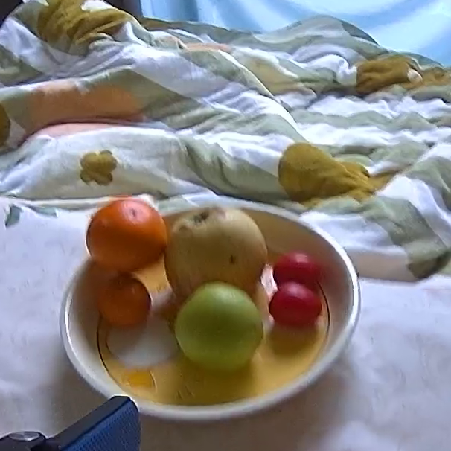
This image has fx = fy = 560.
The location of the bowl near (x=284, y=231): how do I move the green apple near (x=218, y=322) there, using the camera's left/right, up/down and forward/back? Give it in millimeters. Answer: Right: 34 millimetres / up: 59 millimetres / forward: 104 millimetres
Is the green apple too wide for the jaws at an opening of 30 millimetres? Yes or no? Answer: Yes
